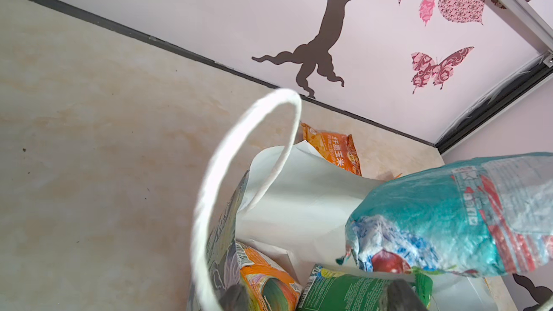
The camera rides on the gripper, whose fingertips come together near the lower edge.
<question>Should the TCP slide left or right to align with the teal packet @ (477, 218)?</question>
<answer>Right.</answer>
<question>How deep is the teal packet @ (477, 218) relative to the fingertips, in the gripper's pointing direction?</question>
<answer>1.4 inches.</answer>
